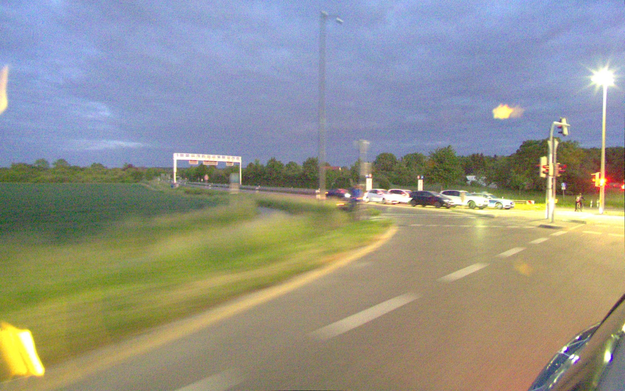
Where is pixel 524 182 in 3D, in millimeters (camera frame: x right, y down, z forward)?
(36272, -1542, 54107)

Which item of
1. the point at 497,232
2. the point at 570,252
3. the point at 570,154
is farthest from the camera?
the point at 570,154

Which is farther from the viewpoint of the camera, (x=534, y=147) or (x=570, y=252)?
(x=534, y=147)

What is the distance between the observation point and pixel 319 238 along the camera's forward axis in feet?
28.6

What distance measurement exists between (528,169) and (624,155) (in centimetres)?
3103

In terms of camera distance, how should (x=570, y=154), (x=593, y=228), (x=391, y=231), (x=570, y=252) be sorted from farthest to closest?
1. (x=570, y=154)
2. (x=593, y=228)
3. (x=391, y=231)
4. (x=570, y=252)

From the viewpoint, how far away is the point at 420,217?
17.0m

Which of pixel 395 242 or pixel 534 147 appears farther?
pixel 534 147

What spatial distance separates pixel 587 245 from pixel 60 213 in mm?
26376

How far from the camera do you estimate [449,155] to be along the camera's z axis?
5932 cm

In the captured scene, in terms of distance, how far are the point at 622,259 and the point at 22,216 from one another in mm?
27922

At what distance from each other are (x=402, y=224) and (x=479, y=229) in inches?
120

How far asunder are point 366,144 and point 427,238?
304 inches

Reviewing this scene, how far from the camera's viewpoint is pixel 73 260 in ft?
28.7

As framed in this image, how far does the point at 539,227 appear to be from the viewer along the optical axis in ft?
43.9

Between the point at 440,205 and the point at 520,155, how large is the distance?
4048 centimetres

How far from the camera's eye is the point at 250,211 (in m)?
18.9

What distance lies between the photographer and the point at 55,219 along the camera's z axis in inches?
682

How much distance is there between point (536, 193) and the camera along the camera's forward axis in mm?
54279

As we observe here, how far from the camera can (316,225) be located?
11.4 meters

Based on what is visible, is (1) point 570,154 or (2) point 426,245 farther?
(1) point 570,154

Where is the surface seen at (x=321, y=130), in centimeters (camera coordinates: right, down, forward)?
(85, -383, 2101)

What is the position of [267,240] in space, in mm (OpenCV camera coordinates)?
(-982, 1145, 7819)
